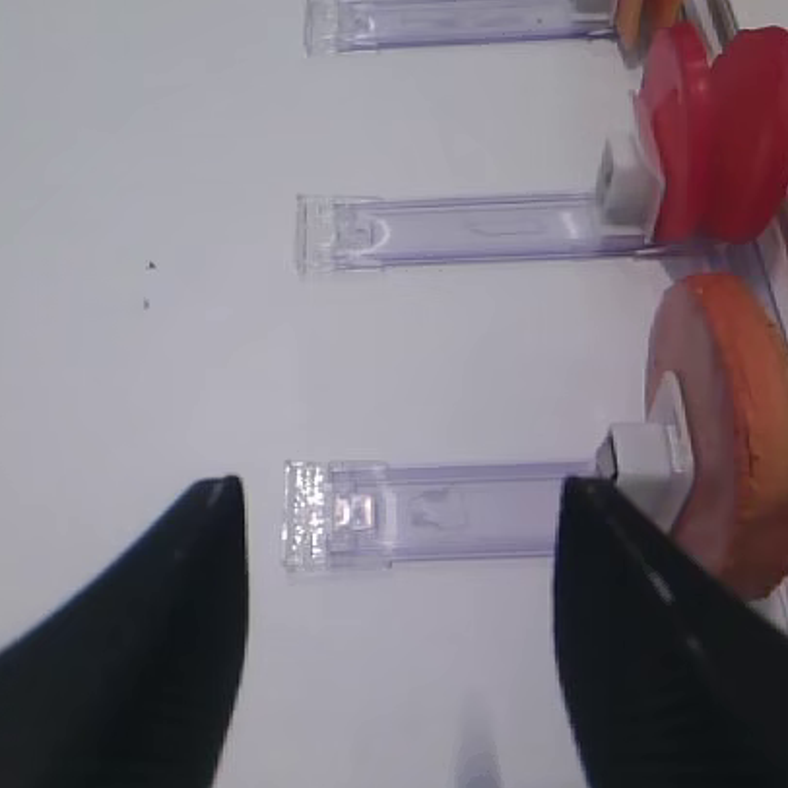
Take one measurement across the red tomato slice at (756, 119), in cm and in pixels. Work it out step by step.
Physical size ≈ 7.5 cm
Edges: (751, 238), (761, 29)
Size in pixels = √((761 − 751)² + (238 − 29)²) = 209 px
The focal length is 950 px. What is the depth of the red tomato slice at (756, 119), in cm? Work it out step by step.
Distance = focal length × physical size ÷ size in pixels = 950 × 7.5 ÷ 209 = 34.1 cm
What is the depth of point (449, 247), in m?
0.399
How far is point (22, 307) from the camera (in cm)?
39.1
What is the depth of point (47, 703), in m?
0.070
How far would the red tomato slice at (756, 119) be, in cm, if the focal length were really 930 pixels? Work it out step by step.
Distance = focal length × physical size ÷ size in pixels = 930 × 7.5 ÷ 209 = 33.4 cm
